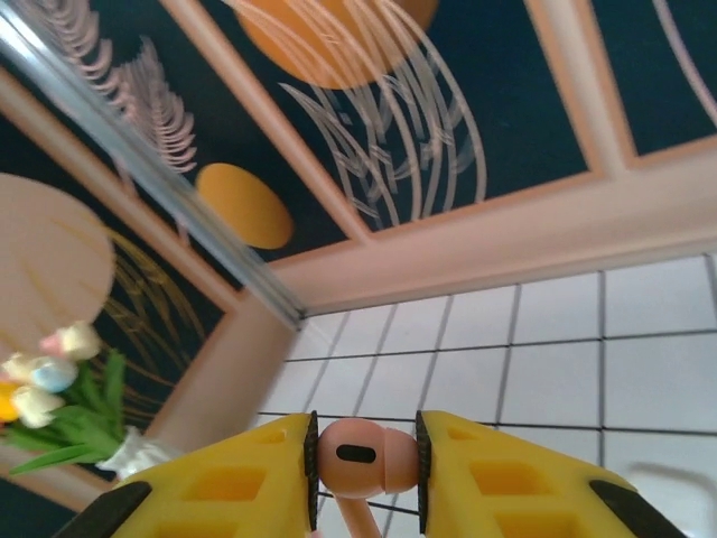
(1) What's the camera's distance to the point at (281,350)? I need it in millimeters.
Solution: Somewhere near 810 mm.
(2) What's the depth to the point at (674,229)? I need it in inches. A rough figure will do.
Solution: The depth is 19 in.
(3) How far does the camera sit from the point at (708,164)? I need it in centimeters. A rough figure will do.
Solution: The point at (708,164) sits about 43 cm away.
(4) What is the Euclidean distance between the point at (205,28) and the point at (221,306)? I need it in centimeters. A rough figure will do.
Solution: Straight line: 45 cm.
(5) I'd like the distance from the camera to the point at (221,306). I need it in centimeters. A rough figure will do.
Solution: Somewhere near 79 cm.
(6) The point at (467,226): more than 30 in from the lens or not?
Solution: no
